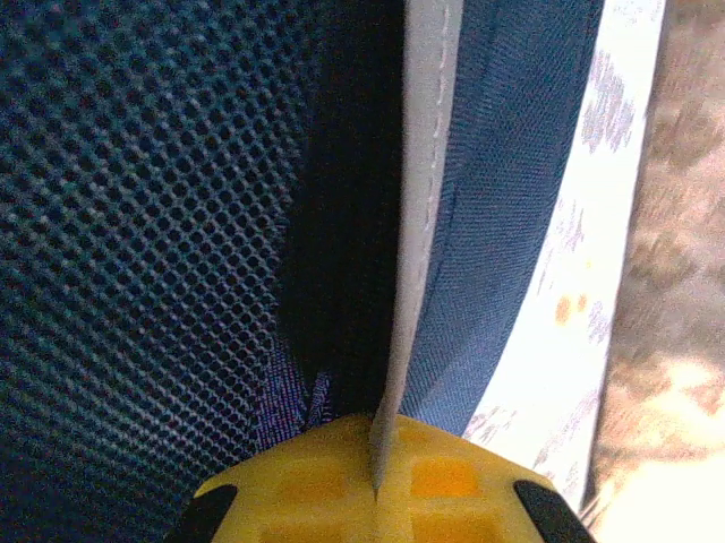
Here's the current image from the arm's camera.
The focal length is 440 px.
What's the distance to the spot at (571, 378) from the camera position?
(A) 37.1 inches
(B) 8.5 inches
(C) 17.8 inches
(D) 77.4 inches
C
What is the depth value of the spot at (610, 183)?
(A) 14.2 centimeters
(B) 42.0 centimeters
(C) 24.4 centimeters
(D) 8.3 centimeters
B
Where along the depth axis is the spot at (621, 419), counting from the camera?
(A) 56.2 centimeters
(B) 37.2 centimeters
A
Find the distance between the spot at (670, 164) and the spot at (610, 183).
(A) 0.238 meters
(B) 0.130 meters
B
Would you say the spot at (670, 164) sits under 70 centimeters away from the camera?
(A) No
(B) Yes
B
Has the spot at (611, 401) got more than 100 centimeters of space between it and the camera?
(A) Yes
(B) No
B
